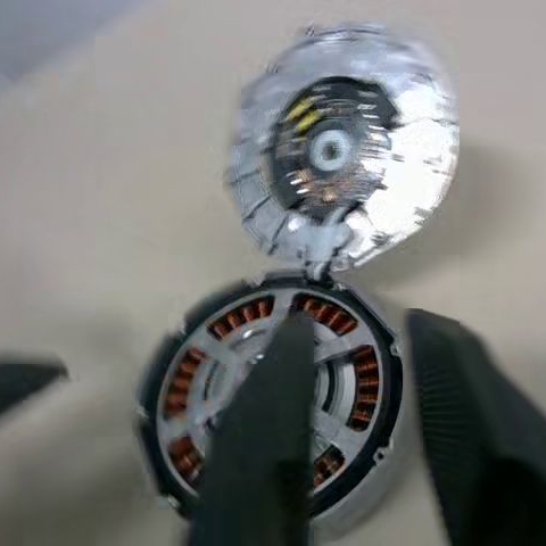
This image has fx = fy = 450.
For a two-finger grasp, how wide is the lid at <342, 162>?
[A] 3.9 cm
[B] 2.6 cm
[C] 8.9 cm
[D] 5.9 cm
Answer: [C]
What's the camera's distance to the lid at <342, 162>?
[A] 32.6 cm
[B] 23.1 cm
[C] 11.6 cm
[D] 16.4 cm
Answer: [D]
